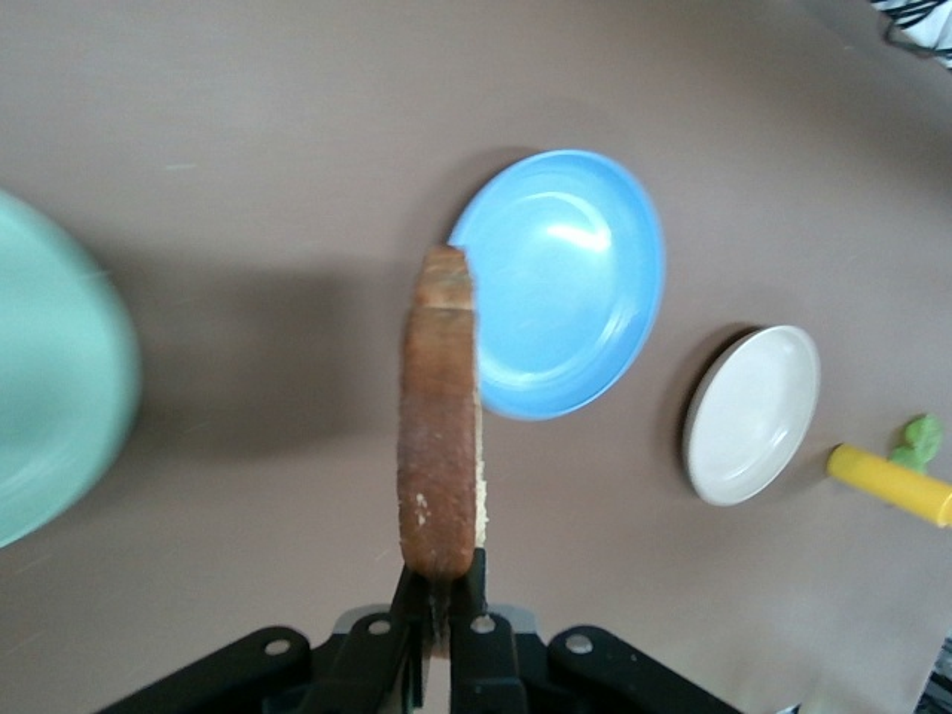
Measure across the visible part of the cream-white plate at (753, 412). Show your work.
Real size ≈ 20.4 cm
Edges: (706, 500), (793, 326)
Size in pixels = sqrt((793 - 706)^2 + (500 - 326)^2) = 195 px
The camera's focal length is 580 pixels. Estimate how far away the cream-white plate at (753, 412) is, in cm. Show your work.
Distance = focal length * real size / size in pixels = 580 * 20.4 / 195 = 60.7 cm
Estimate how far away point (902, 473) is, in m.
0.732
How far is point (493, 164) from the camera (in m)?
0.396
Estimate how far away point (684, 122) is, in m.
0.469
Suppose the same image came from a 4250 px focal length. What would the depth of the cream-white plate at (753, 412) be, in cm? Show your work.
Distance = focal length * real size / size in pixels = 4250 * 20.4 / 195 = 444.6 cm
